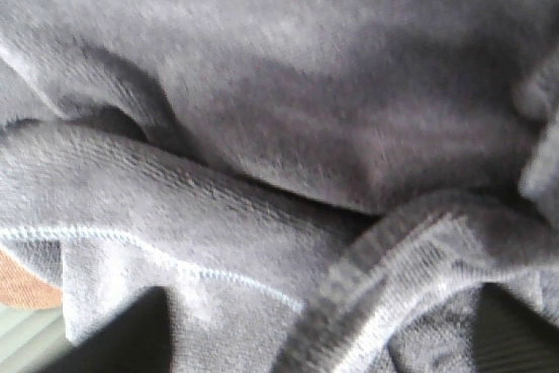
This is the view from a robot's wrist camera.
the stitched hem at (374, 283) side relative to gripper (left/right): right
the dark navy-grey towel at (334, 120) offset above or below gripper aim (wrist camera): up: 39 mm
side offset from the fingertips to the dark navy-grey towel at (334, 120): right: 4 mm
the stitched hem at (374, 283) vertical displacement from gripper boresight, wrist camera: up: 14 mm
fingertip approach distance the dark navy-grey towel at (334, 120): 42 mm
